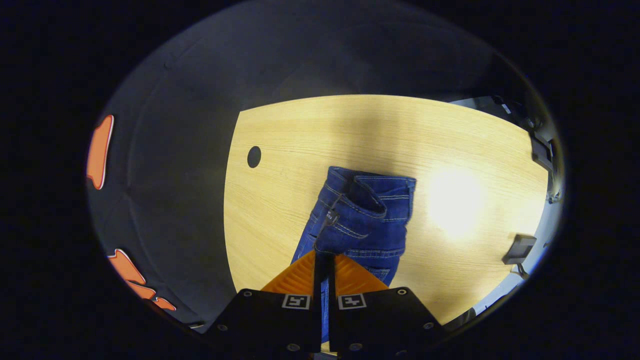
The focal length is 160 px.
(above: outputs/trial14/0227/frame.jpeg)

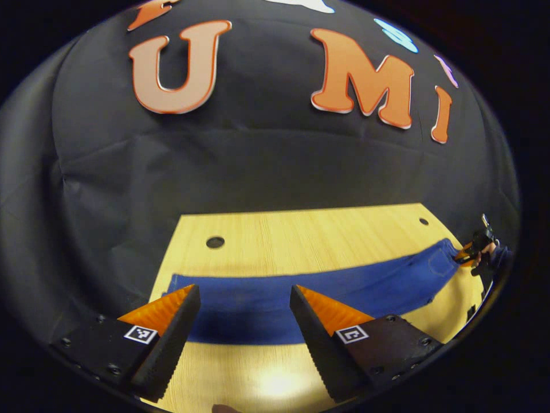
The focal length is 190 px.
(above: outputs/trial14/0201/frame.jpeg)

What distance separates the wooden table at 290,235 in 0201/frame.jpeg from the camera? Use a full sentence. Measured from the camera, the wooden table at 290,235 in 0201/frame.jpeg is 57.0 cm away.
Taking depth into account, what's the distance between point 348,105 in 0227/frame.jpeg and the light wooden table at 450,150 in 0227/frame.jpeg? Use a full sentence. The distance separating point 348,105 in 0227/frame.jpeg and the light wooden table at 450,150 in 0227/frame.jpeg is roughly 18.0 cm.
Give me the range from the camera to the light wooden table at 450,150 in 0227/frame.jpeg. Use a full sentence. From the lens, the light wooden table at 450,150 in 0227/frame.jpeg is about 16.1 cm away.
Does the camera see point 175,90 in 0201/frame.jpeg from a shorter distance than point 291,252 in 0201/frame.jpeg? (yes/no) yes
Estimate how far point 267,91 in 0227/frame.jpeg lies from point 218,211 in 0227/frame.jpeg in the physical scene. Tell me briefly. Point 218,211 in 0227/frame.jpeg and point 267,91 in 0227/frame.jpeg are 46.0 cm apart.
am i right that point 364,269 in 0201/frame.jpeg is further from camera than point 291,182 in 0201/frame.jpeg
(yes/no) no
